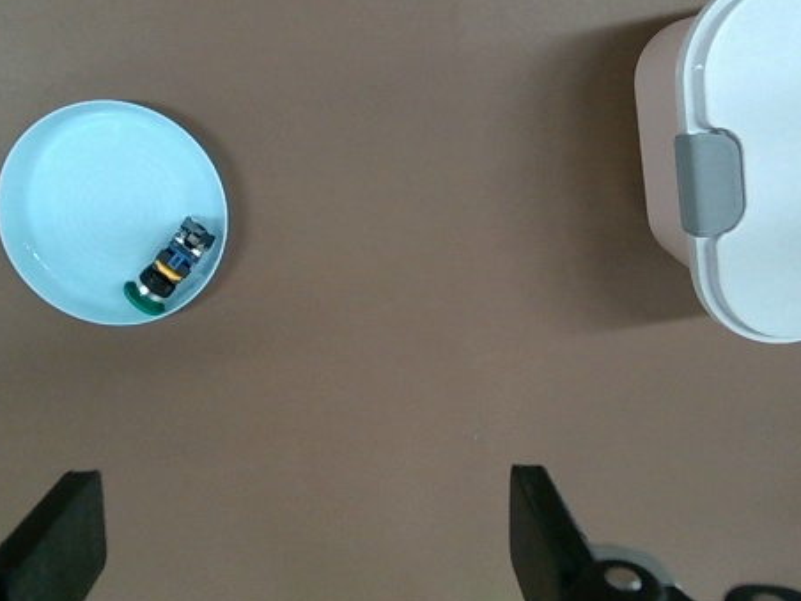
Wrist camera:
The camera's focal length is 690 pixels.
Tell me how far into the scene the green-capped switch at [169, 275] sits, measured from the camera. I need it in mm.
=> The green-capped switch at [169, 275] has a depth from the camera of 542 mm.
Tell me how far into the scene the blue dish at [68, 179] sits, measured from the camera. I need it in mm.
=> The blue dish at [68, 179] has a depth from the camera of 559 mm.
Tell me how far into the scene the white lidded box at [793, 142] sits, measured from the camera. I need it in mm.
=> The white lidded box at [793, 142] has a depth from the camera of 412 mm.
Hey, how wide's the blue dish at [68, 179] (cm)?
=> The width across the blue dish at [68, 179] works out to 18.7 cm.
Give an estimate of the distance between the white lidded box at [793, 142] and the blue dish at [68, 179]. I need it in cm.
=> A straight line from the white lidded box at [793, 142] to the blue dish at [68, 179] would be 52.0 cm long.
